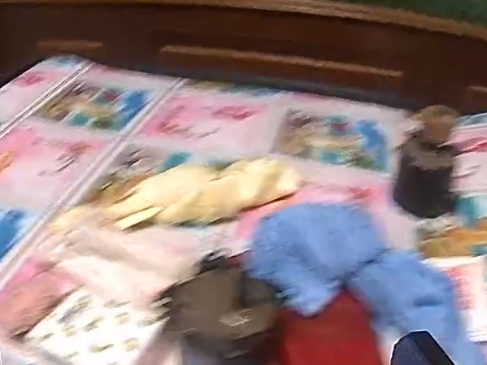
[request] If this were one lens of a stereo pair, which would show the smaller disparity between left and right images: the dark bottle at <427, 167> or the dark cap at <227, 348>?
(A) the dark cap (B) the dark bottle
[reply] B
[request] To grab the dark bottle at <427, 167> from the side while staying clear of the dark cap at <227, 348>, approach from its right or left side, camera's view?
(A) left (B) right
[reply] B
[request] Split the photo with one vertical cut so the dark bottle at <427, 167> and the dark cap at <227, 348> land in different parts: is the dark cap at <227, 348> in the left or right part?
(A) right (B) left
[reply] B
